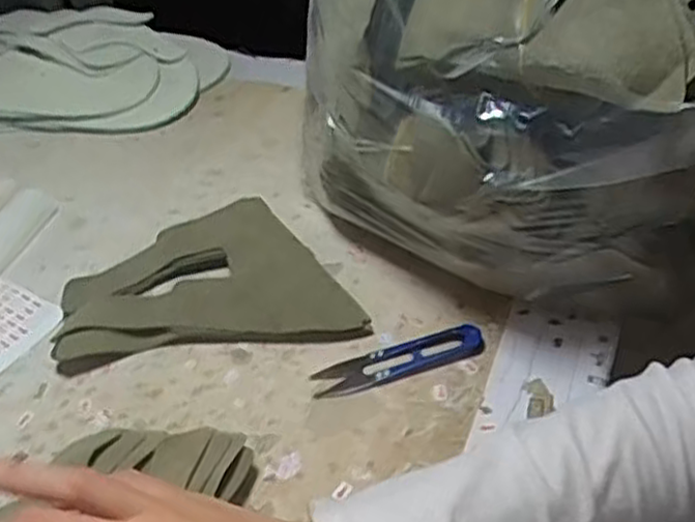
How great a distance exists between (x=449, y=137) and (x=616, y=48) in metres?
0.085

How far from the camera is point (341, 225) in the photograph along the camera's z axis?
1.805ft

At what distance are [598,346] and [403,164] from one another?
0.539 ft

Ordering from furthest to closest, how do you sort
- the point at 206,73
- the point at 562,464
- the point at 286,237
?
the point at 206,73 > the point at 286,237 > the point at 562,464

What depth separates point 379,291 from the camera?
50.4 cm

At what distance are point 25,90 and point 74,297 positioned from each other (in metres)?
0.277

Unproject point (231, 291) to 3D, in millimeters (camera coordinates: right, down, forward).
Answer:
(-75, 20, 504)

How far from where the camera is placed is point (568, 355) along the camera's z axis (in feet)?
1.474

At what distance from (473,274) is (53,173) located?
1.234ft

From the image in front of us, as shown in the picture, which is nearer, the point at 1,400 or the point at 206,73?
the point at 1,400

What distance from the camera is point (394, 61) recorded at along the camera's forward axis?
385 mm

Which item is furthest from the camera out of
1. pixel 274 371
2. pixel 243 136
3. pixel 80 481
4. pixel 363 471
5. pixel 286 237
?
pixel 243 136

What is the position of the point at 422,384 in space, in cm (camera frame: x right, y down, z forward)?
(4.4, 7.3, 44.7)

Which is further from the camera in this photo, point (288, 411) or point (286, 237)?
point (286, 237)

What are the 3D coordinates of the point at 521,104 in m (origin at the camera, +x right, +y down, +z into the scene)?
(0.080, -0.072, 0.349)

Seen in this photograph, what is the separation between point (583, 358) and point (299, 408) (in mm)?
171

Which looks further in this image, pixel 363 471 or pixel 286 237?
pixel 286 237

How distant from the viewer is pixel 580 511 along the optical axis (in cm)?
32.3

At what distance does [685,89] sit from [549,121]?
58 mm

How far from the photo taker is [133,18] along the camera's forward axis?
756 millimetres

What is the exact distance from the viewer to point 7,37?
0.798 meters

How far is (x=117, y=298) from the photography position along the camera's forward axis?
0.501 m

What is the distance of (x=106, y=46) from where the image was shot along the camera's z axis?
728 millimetres
